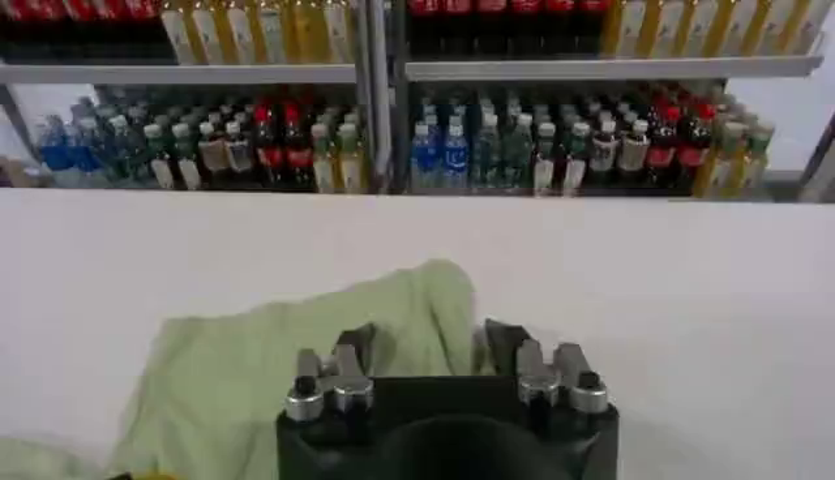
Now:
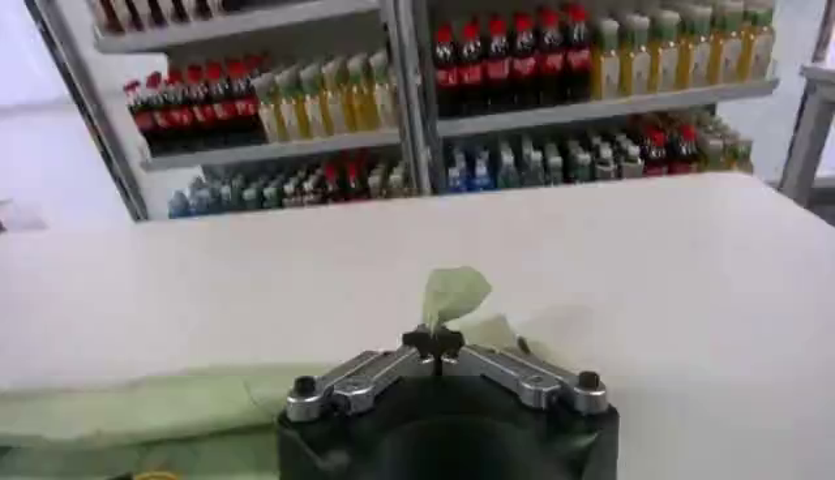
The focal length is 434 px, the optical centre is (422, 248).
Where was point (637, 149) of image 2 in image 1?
[644, 125]
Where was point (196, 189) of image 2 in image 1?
[79, 116]
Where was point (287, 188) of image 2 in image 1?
[205, 128]
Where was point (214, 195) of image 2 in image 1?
[104, 126]
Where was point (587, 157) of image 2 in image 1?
[585, 127]
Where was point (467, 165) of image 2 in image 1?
[439, 121]
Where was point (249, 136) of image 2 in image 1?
[150, 50]
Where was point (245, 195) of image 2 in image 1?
[147, 130]
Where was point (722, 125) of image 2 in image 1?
[736, 105]
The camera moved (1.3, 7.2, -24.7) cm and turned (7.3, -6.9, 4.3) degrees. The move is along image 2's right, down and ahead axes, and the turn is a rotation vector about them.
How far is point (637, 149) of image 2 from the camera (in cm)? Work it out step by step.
Same point in image 1: (644, 125)
Lens distortion: small
Without the rotation = (644, 125) rotated by (-7.3, 6.9, -4.3) degrees = (698, 158)
Shift in x = 698 - 637 = 61 px
Pixels from centre = 698 - 422 = 276 px
Depth = (focal length * move right - pixels from centre * move ahead) / shift = (434 * 1.3 - 276 * (-24.7)) / 61 = (564.2 - (-6817.2)) / 61 = 7381.4 / 61 = 121.0 cm
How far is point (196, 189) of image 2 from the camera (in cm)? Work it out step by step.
Same point in image 1: (79, 116)
Lens distortion: small
Without the rotation = (79, 116) rotated by (-7.3, 6.9, -4.3) degrees = (158, 204)
Shift in x = 158 - 196 = -38 px
Pixels from centre = 158 - 422 = -264 px
Depth = (focal length * move right - pixels from centre * move ahead) / shift = (434 * 1.3 - (-264) * (-24.7)) / (-38) = (564.2 - 6520.8) / (-38) = -5956.6 / (-38) = 156.8 cm
